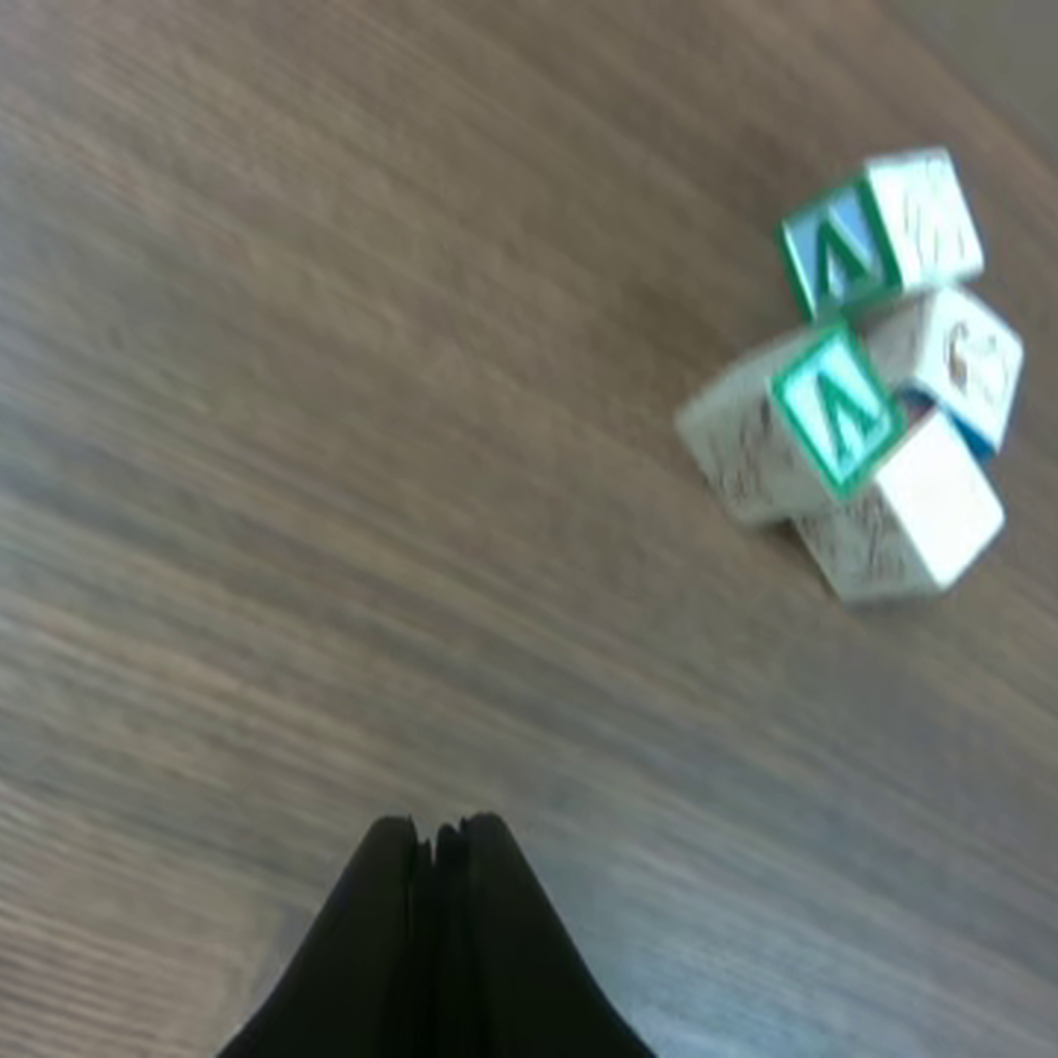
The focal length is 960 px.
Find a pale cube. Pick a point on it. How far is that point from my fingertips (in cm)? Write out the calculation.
Where the fingertips would meet: at (436, 869), depth ≈ 9.5 cm
Pale cube: at (897, 542), depth ≈ 19.9 cm
Ahead = object depth − fingertip depth = 19.9 − 9.5 = 10.4 cm
Right of the fingertips ≈ 9.5 cm
Down from the fingertips ≈ -3.2 cm
Distance = √(ahead² + right² + down²) = √(10.4² + 9.5² + (-3.2)²) = 14.4 cm
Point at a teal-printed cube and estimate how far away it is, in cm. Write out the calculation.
Pixel: (877, 239)
Edges: (861, 176), (896, 297)
Size in the image = √((896 − 861)² + (297 − 176)²) = 126 px
Physical size ≈ 2.8 cm
Depth = focal length × physical size ÷ size in the image = 960 × 2.8 ÷ 126 = 21.3 cm
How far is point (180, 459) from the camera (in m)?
0.17
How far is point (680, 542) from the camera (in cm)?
20.8
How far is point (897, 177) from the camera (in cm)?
21.2
